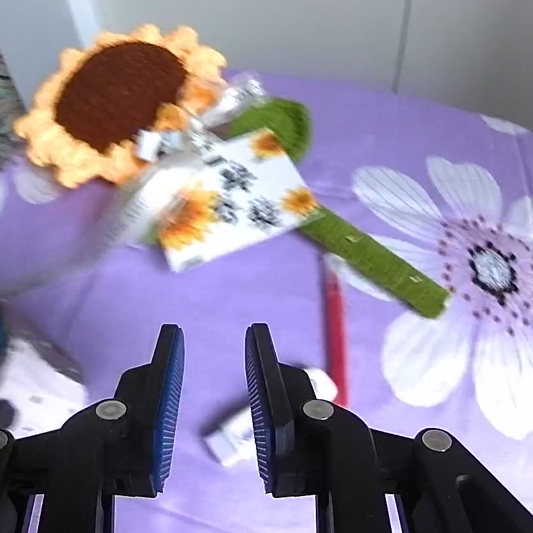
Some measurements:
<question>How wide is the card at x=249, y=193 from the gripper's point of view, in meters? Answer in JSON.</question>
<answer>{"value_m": 0.105}</answer>
